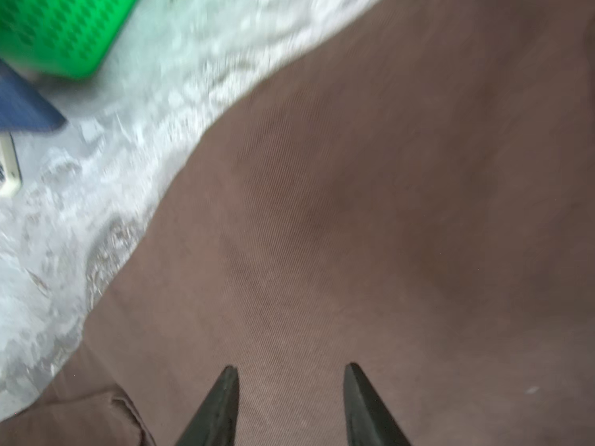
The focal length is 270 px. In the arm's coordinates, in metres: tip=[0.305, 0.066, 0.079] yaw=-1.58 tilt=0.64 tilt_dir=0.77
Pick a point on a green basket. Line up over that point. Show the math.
Green basket: pixel (54, 33)
Going straight down, the gripper lands at: (331, 327)
Offset right in the picture ≈ -0.192 m
Offset up in the picture ≈ 0.177 m
Picture right, in the arm's axes = (cos(yaw), sin(yaw)) = (cos(-1.58), sin(-1.58)) = (-0.009, -1.000)
Picture up, in the arm's axes = (-sin(yaw), cos(yaw)) = (1.000, -0.009)
Move = offset right × picture right + offset up × picture up = -0.192 × (-0.009, -1.000) + 0.177 × (1.000, -0.009) = (0.179, 0.190) m
Target = tip + move = (0.305, 0.066) + (0.179, 0.190) = (0.484, 0.256) m
Length of the move = √(0.179² + 0.190²) = 0.261 m
Lined up already (within 0.02 m)? 0.261 ≥ 0.02, so no
